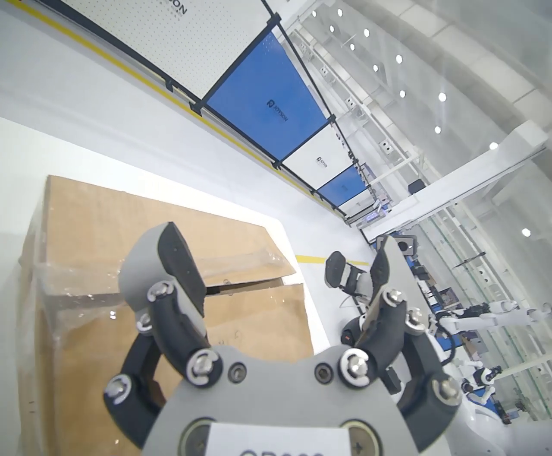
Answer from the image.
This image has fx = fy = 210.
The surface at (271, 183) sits 290 centimeters from the camera.
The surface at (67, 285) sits 13 centimeters from the camera.
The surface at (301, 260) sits 245 centimeters from the camera.
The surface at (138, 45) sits 154 centimeters from the camera.
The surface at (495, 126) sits 463 centimeters from the camera.
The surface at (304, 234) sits 292 centimeters from the camera.
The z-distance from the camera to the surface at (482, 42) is 407 centimeters.
